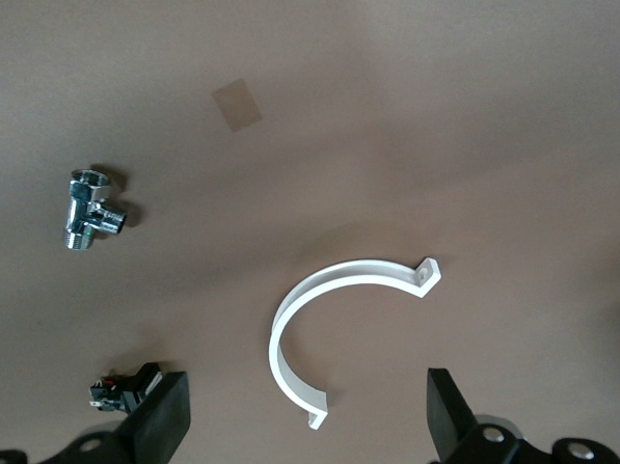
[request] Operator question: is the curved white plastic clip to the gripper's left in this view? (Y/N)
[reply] N.
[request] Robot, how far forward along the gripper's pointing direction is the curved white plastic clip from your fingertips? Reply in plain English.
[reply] In the pointing direction, the distance still to close between the jaws and the curved white plastic clip is 159 millimetres.
